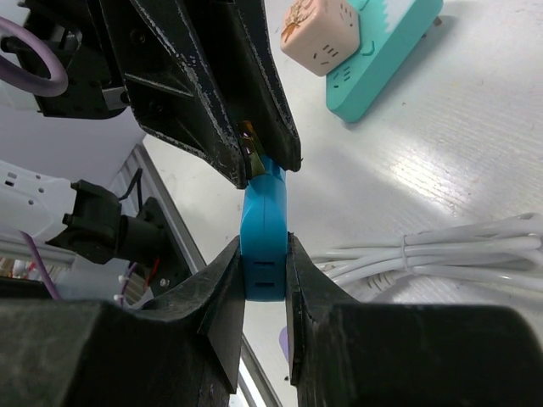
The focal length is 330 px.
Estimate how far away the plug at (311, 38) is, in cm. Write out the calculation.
True size ~ 7.5 cm
Endpoints: (281, 38), (360, 38)
Apparent size = 360 - 281 = 79 px
Distance = focal length * true size / apparent size = 330 * 7.5 / 79 = 31.3 cm
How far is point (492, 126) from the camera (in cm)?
25.4
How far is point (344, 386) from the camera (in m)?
0.030
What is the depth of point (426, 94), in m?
0.300
